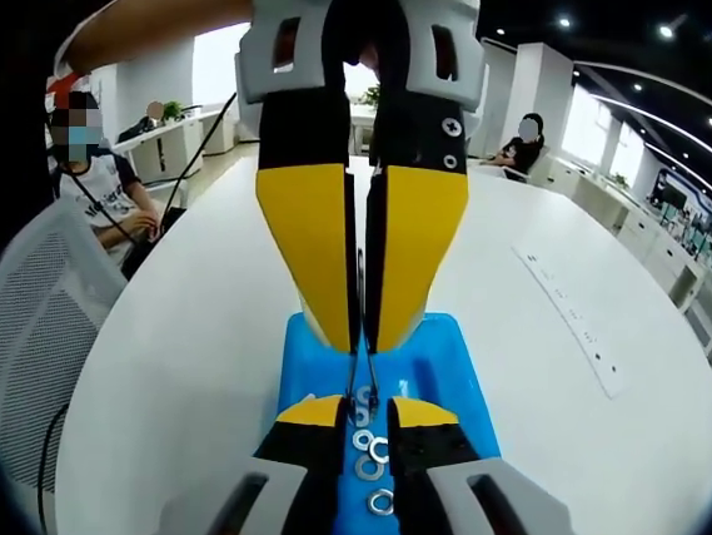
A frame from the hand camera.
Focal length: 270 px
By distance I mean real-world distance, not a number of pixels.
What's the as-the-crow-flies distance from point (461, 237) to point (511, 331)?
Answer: 19.0 cm
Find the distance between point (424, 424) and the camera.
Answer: 7.7 cm
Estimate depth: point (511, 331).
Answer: 24.5 cm
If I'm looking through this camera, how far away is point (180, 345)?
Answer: 20.2 cm
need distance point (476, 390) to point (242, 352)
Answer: 18.7 cm
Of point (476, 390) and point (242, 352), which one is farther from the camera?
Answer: point (242, 352)
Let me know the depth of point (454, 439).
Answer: 6.7 cm
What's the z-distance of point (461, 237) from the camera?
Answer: 39.5 cm
